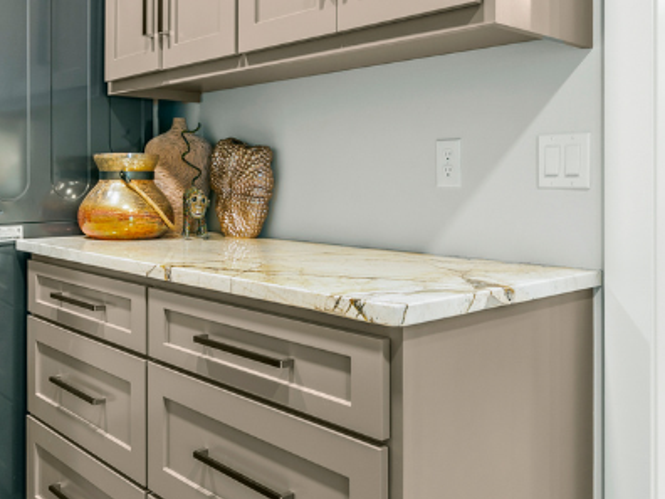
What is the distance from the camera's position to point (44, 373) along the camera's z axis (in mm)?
1878

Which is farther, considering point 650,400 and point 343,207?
point 343,207

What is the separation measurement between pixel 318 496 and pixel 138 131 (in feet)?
5.08

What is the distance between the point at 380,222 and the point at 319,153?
0.30 meters

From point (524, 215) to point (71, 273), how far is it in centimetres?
112

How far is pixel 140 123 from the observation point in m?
2.27

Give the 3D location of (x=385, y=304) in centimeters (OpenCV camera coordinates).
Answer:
(7, 8, 96)

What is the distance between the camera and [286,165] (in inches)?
81.6

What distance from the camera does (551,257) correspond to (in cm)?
147

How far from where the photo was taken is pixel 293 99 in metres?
2.03

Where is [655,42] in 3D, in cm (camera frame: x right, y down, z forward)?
(59, -38, 131)

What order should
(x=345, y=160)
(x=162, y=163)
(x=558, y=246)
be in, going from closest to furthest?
1. (x=558, y=246)
2. (x=345, y=160)
3. (x=162, y=163)

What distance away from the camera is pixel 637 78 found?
1.33 m

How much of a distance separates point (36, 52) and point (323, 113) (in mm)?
876

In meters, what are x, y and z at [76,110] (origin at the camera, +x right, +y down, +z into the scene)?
(-0.81, -0.44, 2.06)

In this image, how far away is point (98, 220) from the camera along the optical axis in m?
1.94

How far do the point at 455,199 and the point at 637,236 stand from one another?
0.41 meters

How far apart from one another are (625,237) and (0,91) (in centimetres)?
164

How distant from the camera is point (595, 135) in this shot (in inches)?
54.9

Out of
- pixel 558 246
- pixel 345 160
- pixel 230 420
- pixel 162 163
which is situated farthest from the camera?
pixel 162 163

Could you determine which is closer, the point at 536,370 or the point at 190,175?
the point at 536,370

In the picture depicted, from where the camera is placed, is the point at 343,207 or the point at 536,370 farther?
the point at 343,207

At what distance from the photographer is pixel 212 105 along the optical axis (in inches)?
92.2
